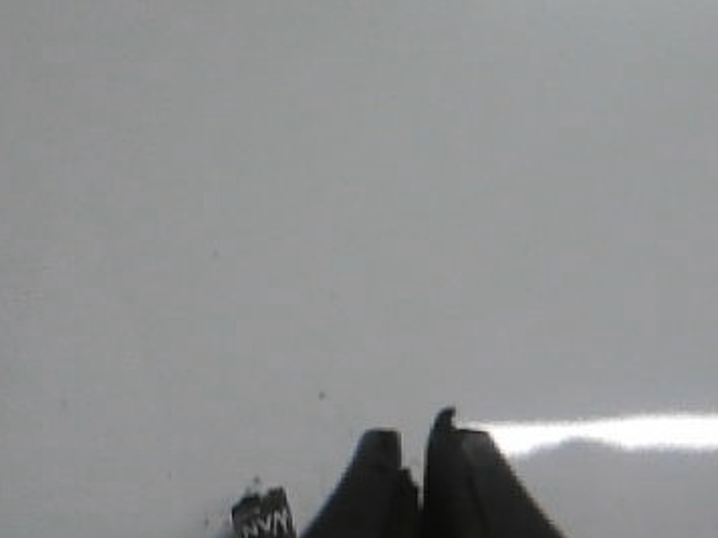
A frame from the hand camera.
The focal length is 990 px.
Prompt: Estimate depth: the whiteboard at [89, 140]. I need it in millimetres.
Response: 397 mm

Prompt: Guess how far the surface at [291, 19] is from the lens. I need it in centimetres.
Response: 40.8 cm

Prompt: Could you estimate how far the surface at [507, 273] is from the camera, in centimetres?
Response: 38.0 cm

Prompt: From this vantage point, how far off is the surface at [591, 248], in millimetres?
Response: 381 mm

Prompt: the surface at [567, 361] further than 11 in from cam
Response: Yep

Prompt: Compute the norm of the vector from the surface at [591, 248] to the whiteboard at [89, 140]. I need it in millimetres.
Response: 201 mm

